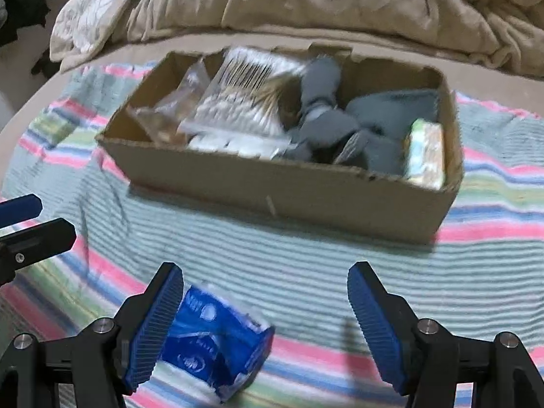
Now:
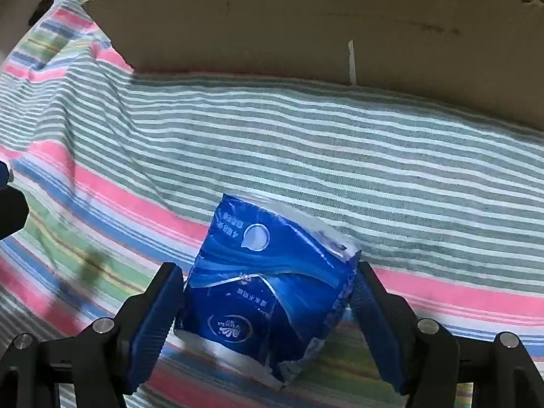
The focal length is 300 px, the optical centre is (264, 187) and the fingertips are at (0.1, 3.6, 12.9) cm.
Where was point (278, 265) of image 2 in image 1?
[221, 330]
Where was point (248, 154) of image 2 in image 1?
[203, 261]
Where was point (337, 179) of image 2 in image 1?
[254, 282]
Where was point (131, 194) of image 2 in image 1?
[128, 276]
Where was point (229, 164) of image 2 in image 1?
[191, 266]
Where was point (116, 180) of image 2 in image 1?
[118, 265]
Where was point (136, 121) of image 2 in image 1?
[133, 226]
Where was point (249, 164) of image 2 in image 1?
[203, 267]
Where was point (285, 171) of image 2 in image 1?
[223, 274]
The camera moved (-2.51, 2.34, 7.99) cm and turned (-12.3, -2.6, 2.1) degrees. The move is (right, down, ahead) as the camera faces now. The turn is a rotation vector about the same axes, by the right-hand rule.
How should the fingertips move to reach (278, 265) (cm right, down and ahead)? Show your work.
In image 1: (221, 330)
Lens distortion: too large to triangulate
Estimated depth ≈ 10.0 cm
Right of the camera = (x - centre x) * depth / focal length = (278 - 264) * 10.0 / 300 = 0.5 cm
Down from the camera = (y - centre y) * depth / focal length = (265 - 187) * 10.0 / 300 = 2.6 cm
From the fingertips = (right, down, depth) - fingertips = (0.5, 2.6, 10.0) - (0.1, 3.6, 12.9) = (0.4, -1.0, -2.9) cm
Between the fingers? maybe
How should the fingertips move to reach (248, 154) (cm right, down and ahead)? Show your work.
In image 1: (203, 261)
Lens distortion: too large to triangulate
Estimated depth ≈ 13.1 cm
Right of the camera = (x - centre x) * depth / focal length = (248 - 264) * 13.1 / 300 = -0.7 cm
Down from the camera = (y - centre y) * depth / focal length = (154 - 187) * 13.1 / 300 = -1.4 cm
From the fingertips = (right, down, depth) - fingertips = (-0.7, -1.4, 13.1) - (0.1, 3.6, 12.9) = (-0.8, -5.0, 0.2) cm
Between the fingers? no
